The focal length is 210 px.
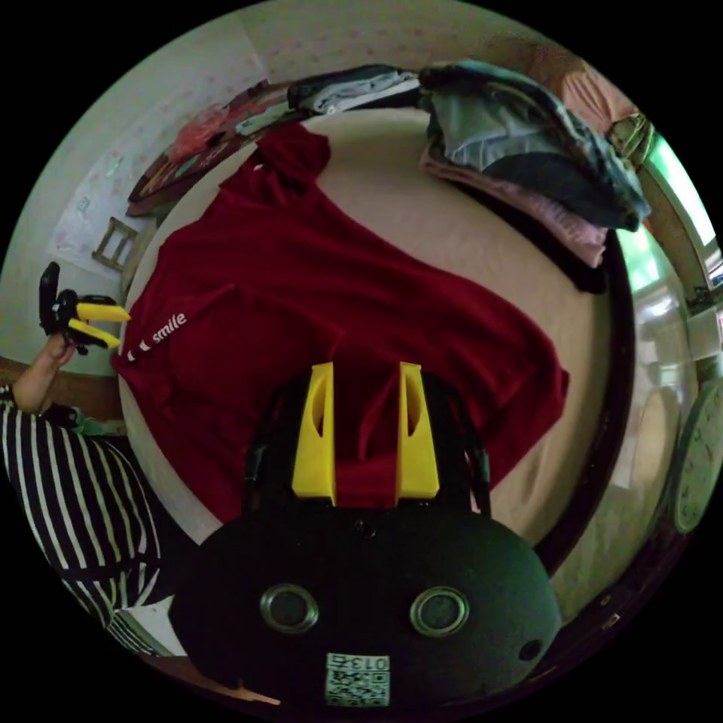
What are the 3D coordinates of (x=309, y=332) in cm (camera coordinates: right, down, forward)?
(-5.1, -3.4, 19.6)

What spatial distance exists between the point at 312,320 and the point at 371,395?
0.09 metres

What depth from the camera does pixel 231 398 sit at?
19.7 centimetres

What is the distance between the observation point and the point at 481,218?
19.3 centimetres

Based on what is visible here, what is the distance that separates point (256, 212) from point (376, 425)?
318 mm

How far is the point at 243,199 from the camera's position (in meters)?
0.24

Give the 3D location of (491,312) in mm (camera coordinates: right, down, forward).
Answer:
(107, -46, 154)

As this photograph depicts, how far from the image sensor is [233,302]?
21.5 centimetres

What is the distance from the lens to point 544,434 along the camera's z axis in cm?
14.4

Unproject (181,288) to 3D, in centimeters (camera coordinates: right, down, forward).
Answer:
(-27.7, -12.1, 23.9)

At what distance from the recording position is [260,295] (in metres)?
0.21

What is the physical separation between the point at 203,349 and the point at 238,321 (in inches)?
2.34

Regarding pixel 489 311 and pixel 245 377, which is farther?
pixel 245 377

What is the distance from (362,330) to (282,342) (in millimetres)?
82

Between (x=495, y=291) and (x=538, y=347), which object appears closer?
(x=538, y=347)

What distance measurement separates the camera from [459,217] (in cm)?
19.7

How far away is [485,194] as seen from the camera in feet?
0.61

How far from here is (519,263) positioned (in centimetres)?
18.1

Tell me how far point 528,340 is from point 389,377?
0.13 m

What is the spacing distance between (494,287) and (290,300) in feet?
0.69

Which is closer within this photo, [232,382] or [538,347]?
[538,347]
